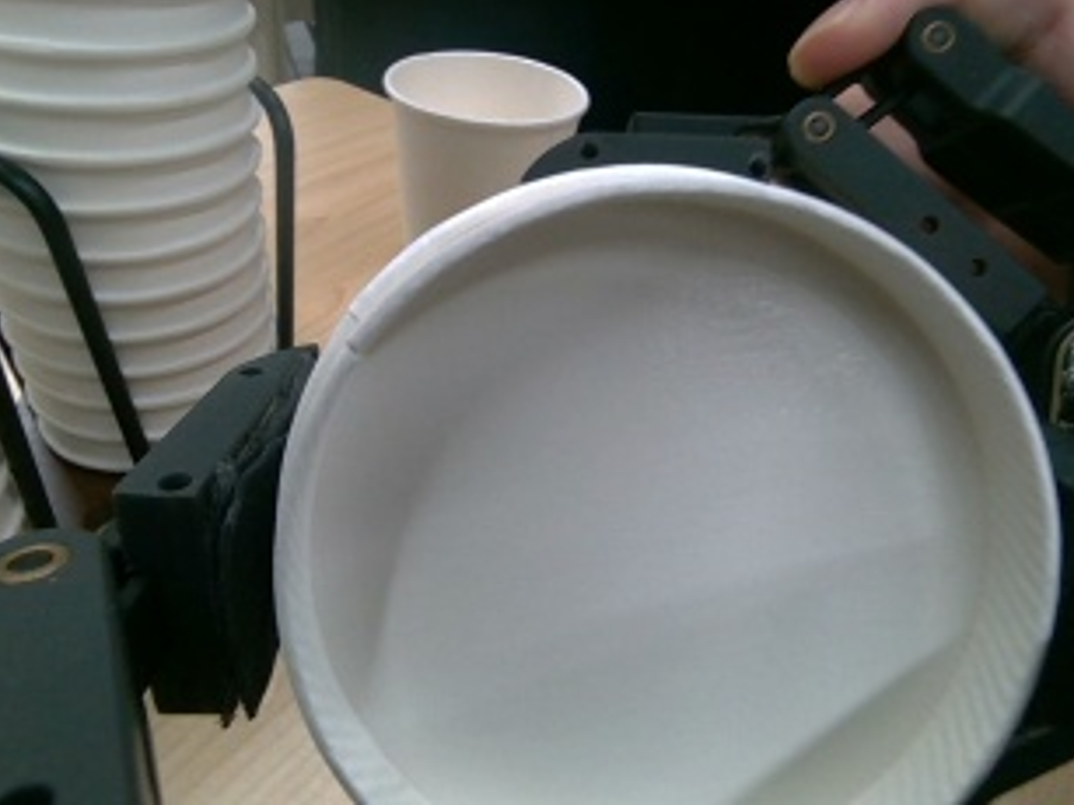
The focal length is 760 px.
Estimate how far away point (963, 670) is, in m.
0.076
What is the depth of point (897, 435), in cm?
7.5
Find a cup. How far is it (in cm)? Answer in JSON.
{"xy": [456, 148], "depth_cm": 30.5}
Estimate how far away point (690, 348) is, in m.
0.075
